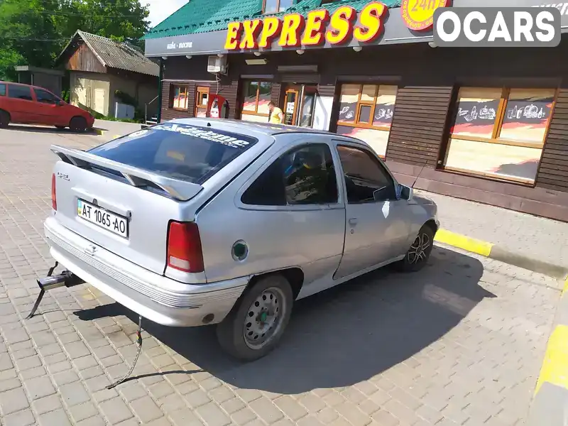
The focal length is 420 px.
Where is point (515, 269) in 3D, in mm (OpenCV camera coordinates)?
(3375, 822, 6074)

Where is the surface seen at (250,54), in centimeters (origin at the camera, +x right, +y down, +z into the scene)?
(-120, -578, 1520)

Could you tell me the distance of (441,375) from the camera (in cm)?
325

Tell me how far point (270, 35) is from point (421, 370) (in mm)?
11698

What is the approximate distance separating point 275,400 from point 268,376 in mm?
242

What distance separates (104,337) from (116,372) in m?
0.46

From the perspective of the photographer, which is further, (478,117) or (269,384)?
(478,117)

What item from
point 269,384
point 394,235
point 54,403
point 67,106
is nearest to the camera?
point 54,403

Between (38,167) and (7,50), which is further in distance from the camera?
(7,50)

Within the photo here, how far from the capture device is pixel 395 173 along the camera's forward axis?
436 inches

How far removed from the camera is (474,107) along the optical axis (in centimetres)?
996

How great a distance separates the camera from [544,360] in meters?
3.45

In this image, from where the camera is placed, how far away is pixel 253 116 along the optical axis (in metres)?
15.8

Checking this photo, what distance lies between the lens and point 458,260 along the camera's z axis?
6.05 m

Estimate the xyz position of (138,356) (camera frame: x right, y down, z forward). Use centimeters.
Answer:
(-99, 97, 282)

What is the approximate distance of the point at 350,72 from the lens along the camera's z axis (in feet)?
39.9

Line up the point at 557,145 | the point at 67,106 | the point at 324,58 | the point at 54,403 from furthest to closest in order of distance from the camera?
the point at 67,106 > the point at 324,58 > the point at 557,145 > the point at 54,403

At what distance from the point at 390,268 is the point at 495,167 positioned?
5.90 m

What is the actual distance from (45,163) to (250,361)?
28.3 ft

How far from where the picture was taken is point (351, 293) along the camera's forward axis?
14.8 ft

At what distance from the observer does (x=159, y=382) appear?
9.02 feet

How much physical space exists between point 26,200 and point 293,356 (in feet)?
17.5

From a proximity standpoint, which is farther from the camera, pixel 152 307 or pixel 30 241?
pixel 30 241
